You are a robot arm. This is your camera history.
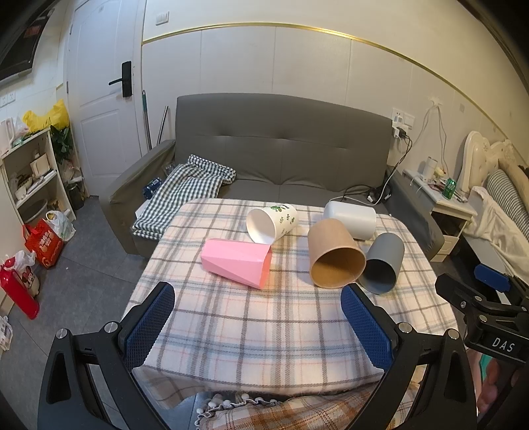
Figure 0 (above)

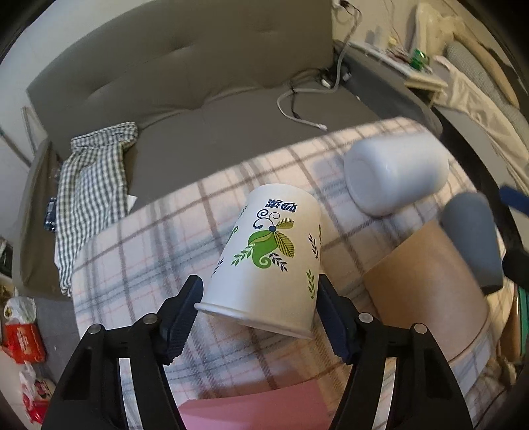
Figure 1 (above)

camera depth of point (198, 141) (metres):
0.50
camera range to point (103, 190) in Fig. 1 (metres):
0.41
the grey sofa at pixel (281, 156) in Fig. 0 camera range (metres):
0.95
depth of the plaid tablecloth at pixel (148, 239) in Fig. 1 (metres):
0.17
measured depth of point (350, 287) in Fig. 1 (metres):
0.15
